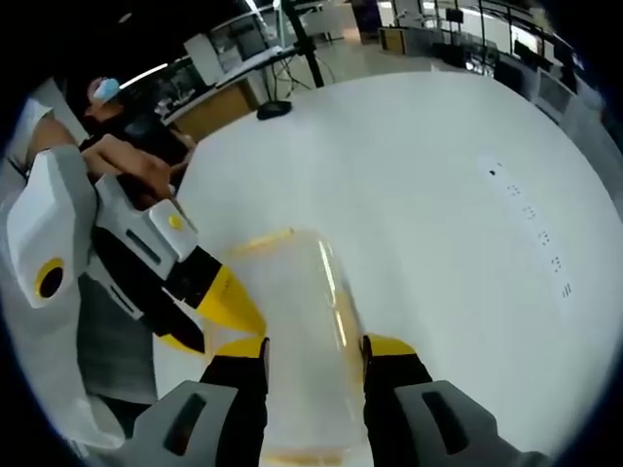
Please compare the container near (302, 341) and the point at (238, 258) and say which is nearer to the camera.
the container near (302, 341)
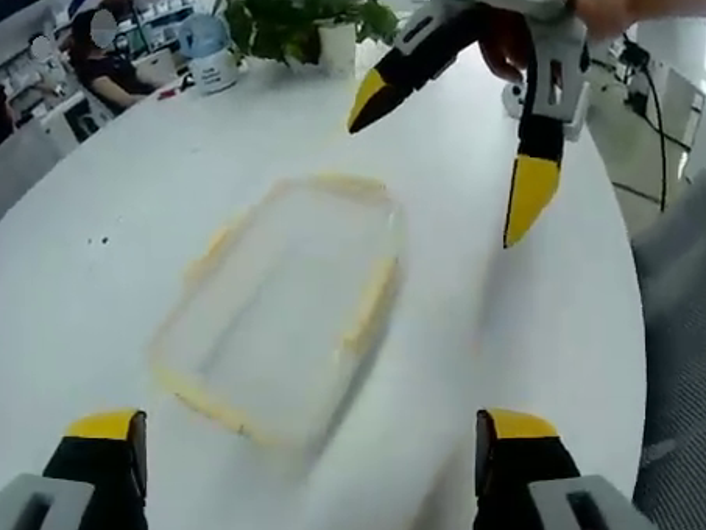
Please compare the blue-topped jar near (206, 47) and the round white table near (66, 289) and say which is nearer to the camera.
the round white table
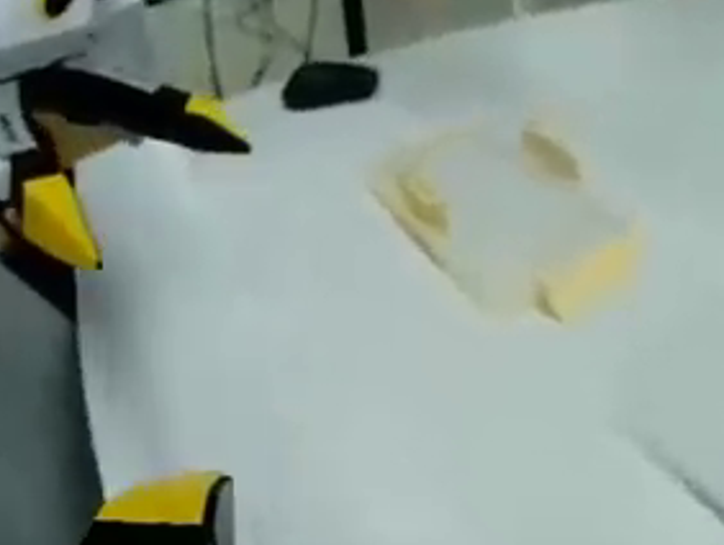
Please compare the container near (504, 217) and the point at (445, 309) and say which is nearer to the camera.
the point at (445, 309)
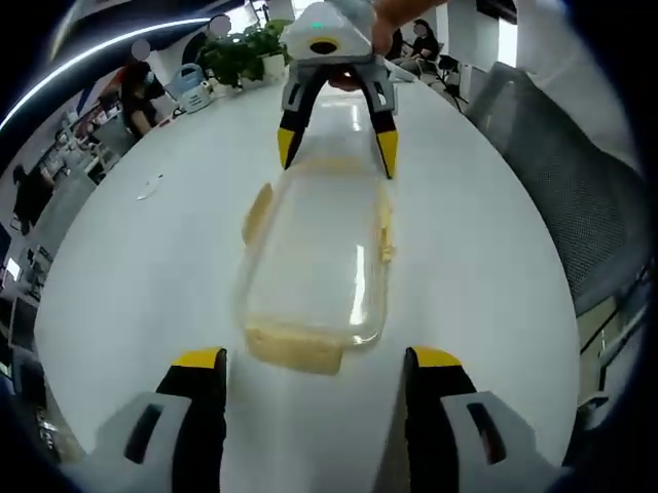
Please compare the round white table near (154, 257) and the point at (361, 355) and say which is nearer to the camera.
the point at (361, 355)
